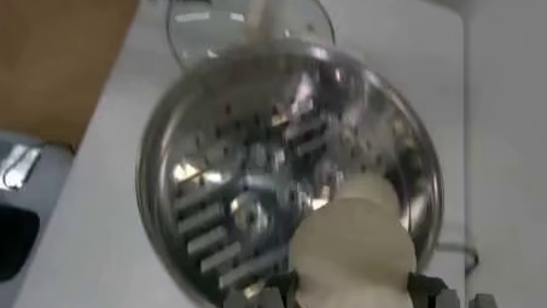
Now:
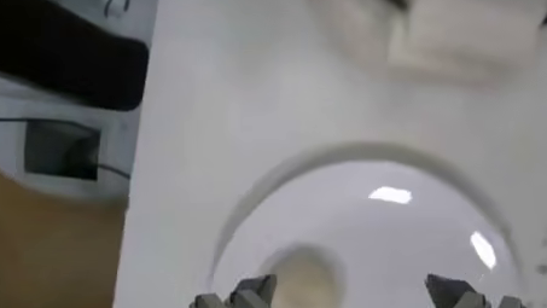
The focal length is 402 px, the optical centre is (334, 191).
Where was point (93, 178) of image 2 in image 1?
out of view
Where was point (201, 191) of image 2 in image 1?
out of view
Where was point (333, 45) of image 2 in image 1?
[190, 296]
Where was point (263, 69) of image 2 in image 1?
out of view
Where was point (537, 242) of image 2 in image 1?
out of view
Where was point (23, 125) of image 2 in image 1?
out of view
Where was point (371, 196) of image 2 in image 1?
out of view
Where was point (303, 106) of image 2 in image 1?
out of view
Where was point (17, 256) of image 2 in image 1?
out of view
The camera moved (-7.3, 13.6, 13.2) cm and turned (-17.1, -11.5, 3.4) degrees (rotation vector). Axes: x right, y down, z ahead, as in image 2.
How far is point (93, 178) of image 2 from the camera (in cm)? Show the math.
In image 1: out of view, so can't triangulate
Estimated depth: about 90.8 cm
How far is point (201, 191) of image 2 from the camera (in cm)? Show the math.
In image 1: out of view, so can't triangulate
Estimated depth: about 41.0 cm
